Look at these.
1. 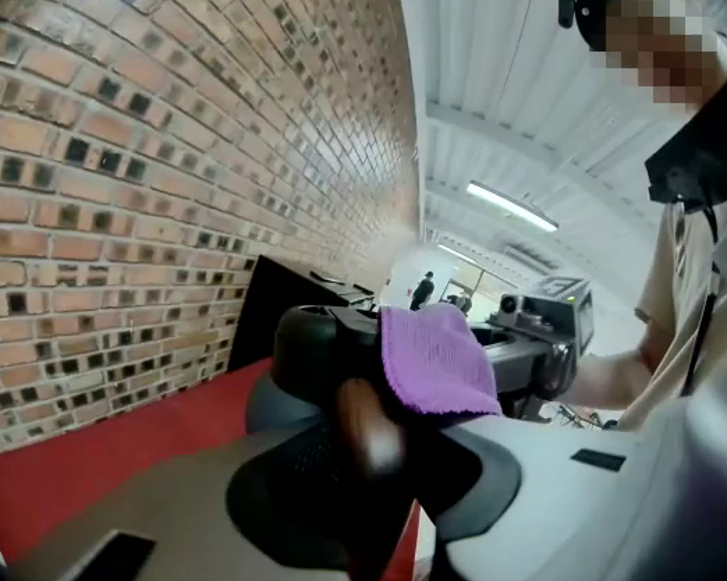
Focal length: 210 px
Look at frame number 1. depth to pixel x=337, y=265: 1.55 m
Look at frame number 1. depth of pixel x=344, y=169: 1.02 m
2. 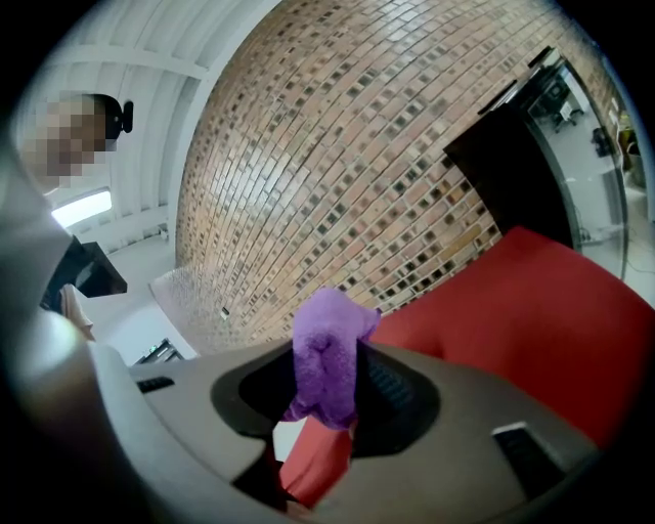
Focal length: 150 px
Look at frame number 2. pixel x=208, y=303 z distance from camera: 1.67 m
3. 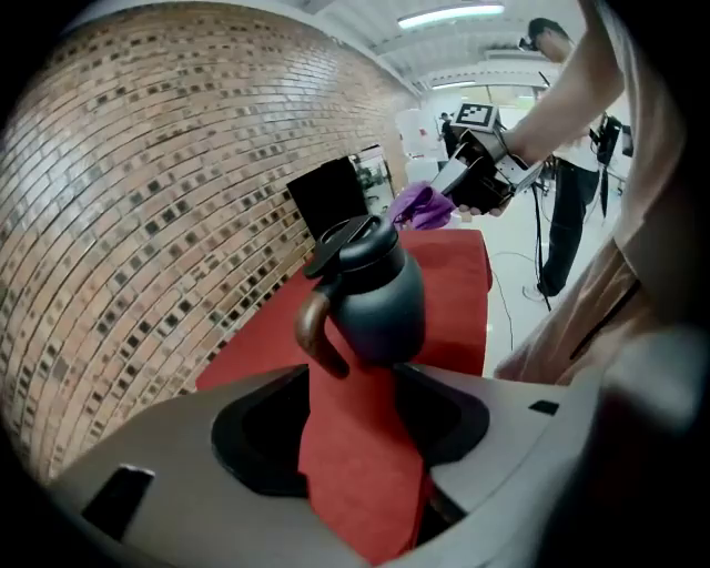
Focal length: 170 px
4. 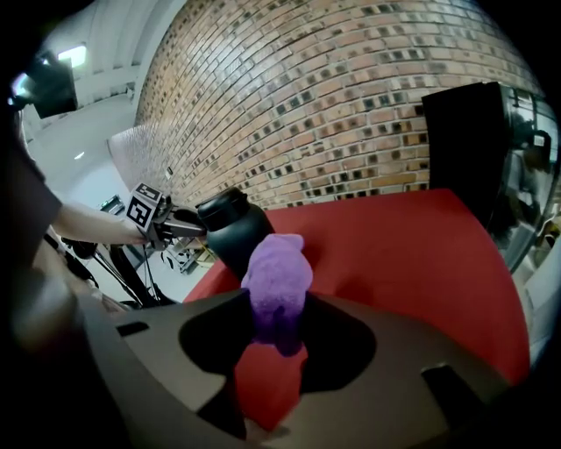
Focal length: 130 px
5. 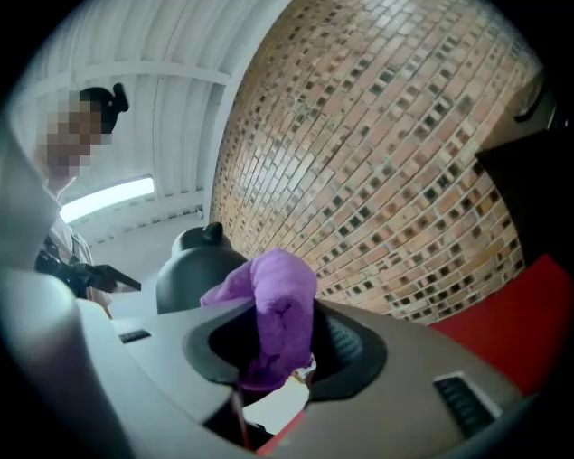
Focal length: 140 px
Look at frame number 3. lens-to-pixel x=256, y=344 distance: 0.40 m
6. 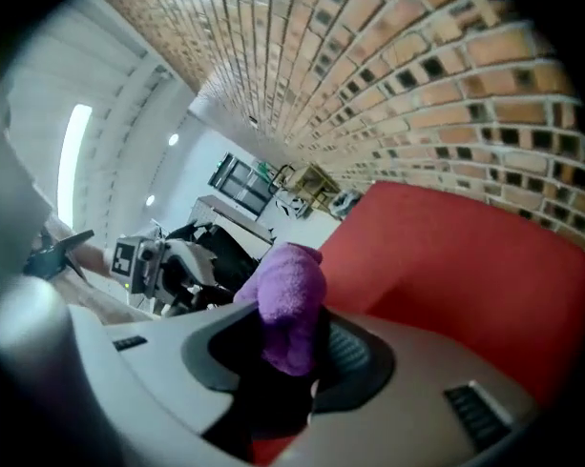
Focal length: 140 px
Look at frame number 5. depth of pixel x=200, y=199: 1.90 m
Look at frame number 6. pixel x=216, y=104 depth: 1.32 m
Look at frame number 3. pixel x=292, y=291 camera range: 0.55 m
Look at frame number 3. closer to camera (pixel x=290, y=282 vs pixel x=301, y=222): Pixel x=290, y=282
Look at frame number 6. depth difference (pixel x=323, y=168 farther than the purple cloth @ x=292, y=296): 1.21 m
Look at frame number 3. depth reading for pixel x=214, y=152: 0.48 m
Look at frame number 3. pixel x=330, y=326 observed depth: 0.38 m
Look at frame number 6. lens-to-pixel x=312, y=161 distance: 1.34 m
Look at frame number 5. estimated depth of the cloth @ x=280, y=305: 0.08 m
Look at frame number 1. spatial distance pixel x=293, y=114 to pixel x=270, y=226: 0.42 m
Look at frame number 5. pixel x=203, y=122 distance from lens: 1.16 m
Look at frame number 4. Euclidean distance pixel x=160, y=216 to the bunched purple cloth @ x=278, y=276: 0.30 m
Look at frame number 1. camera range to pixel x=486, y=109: 1.44 m
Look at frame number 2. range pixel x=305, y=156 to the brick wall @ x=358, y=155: 0.25 m
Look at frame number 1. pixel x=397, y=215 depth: 2.46 m
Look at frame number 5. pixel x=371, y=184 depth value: 0.50 m
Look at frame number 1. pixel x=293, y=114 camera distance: 0.57 m
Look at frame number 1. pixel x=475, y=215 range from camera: 3.70 m
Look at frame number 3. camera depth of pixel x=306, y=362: 0.32 m
